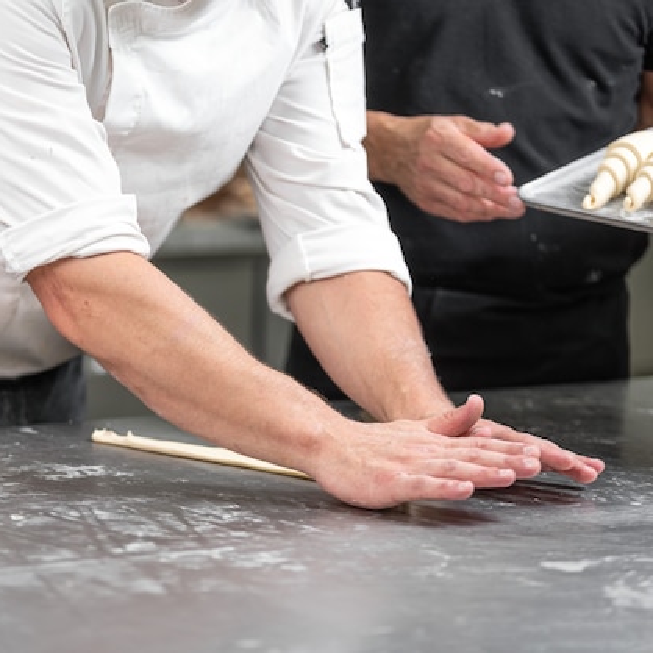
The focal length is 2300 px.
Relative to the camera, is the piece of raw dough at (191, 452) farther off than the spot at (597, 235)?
no
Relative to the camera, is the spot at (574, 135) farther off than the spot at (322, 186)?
yes
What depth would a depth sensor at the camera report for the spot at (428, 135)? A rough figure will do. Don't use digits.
two hundred forty centimetres
